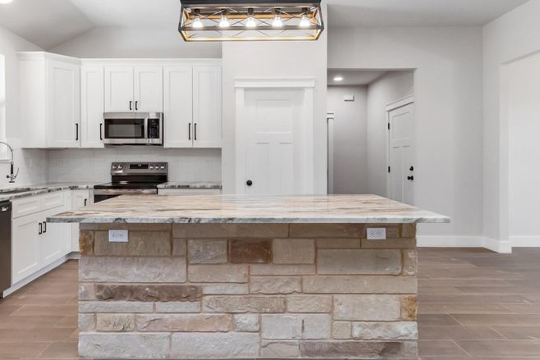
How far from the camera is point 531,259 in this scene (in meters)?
5.03

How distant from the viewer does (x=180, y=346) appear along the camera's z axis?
241 centimetres

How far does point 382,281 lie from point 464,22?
4258 mm

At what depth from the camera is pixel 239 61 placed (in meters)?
4.71

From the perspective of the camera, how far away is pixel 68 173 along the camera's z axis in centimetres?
526

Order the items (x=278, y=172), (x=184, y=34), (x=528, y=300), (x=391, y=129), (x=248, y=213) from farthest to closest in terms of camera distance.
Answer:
(x=391, y=129) → (x=278, y=172) → (x=528, y=300) → (x=184, y=34) → (x=248, y=213)

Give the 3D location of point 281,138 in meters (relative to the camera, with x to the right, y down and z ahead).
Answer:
(0.13, -0.46, 4.84)

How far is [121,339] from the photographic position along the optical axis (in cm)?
239

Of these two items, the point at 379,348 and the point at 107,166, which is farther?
the point at 107,166

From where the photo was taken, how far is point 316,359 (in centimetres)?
245

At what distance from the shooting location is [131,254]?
2363mm

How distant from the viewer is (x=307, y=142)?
4.74 m

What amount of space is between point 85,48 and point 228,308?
4343 mm

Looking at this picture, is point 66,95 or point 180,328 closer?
point 180,328

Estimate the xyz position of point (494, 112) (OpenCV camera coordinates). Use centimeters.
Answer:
(270, -82, 536)

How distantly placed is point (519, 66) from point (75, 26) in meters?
5.60

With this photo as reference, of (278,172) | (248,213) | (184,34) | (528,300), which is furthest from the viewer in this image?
(278,172)

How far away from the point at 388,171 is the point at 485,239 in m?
1.89

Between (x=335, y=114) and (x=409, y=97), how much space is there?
2.56m

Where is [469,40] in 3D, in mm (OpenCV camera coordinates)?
(2525, -1777, 5596)

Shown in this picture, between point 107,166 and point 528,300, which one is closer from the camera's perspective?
point 528,300

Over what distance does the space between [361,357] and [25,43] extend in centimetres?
487

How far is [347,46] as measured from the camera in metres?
5.49
